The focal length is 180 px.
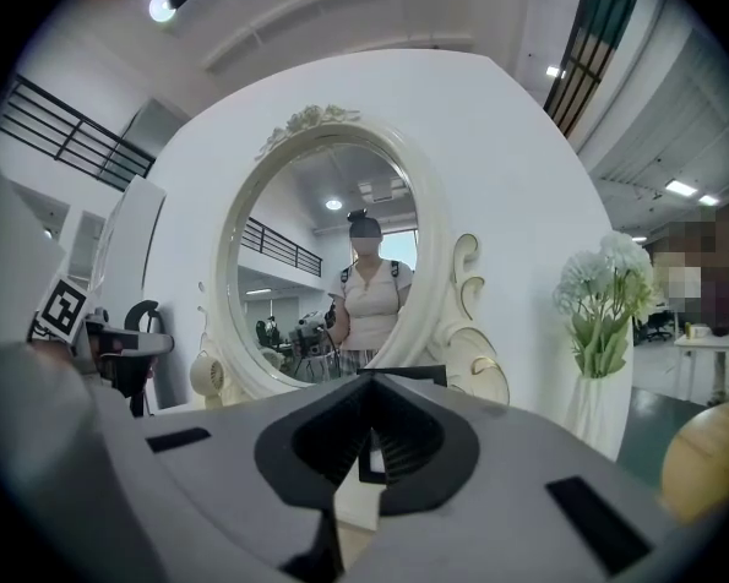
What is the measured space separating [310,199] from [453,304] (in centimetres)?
37.3

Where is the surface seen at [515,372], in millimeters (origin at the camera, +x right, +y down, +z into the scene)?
(230, 127, 223)

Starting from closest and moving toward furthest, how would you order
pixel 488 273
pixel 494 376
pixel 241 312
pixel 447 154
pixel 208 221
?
pixel 494 376 → pixel 488 273 → pixel 447 154 → pixel 241 312 → pixel 208 221

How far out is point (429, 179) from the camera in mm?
261

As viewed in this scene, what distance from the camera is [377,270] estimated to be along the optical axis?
1.048 ft

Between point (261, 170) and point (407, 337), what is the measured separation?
547mm

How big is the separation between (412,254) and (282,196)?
1.181 feet

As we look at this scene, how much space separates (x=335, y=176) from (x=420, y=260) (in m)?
0.294

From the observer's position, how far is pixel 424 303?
24.3 cm

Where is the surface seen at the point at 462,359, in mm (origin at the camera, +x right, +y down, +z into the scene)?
(132, 93, 225)

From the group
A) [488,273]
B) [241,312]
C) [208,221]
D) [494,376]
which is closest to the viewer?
[494,376]

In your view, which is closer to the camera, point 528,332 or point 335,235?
point 528,332

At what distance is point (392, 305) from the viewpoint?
29.4cm

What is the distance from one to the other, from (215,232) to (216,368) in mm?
357

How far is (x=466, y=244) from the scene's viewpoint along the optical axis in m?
0.235

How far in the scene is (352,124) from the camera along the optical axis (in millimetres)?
330

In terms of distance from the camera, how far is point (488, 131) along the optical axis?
28.4 cm

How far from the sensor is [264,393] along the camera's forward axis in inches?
11.55

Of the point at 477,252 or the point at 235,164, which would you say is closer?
the point at 477,252

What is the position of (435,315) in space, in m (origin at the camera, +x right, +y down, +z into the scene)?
(0.095, 0.032, 0.237)

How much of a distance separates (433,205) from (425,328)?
18.3 centimetres

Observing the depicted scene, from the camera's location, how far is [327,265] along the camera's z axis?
0.357 metres
